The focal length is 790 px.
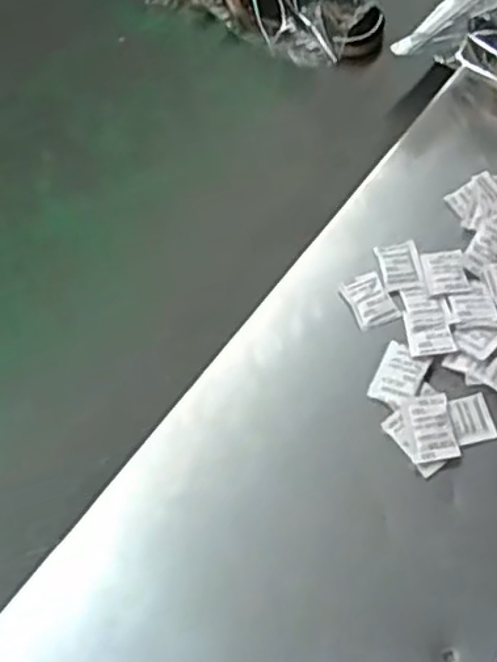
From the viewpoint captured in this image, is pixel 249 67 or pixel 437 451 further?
pixel 249 67

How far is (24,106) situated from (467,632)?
0.555m

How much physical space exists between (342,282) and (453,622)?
0.227m

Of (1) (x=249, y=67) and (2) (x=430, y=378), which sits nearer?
(2) (x=430, y=378)

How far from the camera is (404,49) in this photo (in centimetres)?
62.5

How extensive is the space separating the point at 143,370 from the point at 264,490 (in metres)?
0.124

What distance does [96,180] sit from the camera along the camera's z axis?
0.651 meters

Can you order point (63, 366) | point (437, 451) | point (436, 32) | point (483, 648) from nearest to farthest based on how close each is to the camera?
1. point (483, 648)
2. point (437, 451)
3. point (63, 366)
4. point (436, 32)

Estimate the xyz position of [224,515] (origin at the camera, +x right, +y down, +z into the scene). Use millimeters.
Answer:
(-13, 107, 469)

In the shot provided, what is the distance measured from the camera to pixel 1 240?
0.629 meters

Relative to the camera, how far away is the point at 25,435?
536 mm

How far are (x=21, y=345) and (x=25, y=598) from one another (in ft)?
0.604

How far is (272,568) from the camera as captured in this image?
0.456 metres

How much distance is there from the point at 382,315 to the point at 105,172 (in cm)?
27.0

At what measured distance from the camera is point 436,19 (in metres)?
0.620

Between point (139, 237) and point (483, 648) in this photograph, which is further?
point (139, 237)

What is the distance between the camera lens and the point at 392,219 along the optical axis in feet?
1.866

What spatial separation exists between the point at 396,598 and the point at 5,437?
0.271m

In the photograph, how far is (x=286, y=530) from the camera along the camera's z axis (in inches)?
18.21

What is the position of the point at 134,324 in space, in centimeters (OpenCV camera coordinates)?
(-7.9, -0.5, 56.4)

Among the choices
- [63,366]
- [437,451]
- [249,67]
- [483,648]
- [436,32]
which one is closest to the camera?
[483,648]

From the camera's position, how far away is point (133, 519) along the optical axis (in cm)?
47.0

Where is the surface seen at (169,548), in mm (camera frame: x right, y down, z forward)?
(-44, 124, 464)
